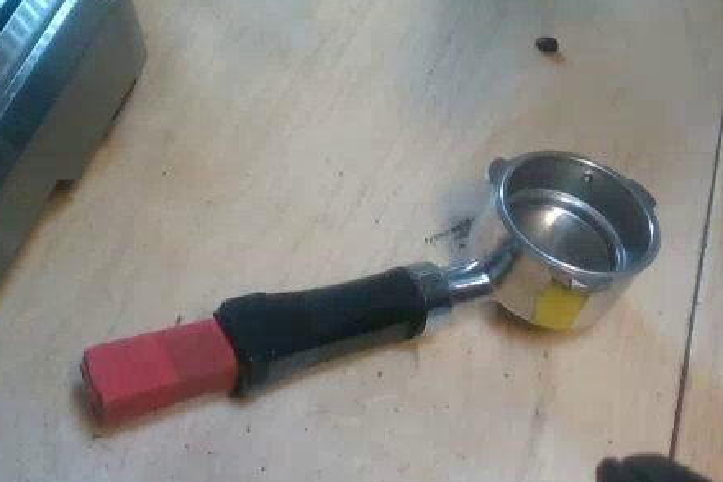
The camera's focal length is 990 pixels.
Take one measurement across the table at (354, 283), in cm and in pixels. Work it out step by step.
Actual size: about 26.0 cm
Endpoints: (7, 283), (692, 283)
Apparent size = 692 - 7 = 685 px
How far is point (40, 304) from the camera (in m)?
0.35
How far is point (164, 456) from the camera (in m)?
0.33
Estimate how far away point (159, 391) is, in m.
0.31
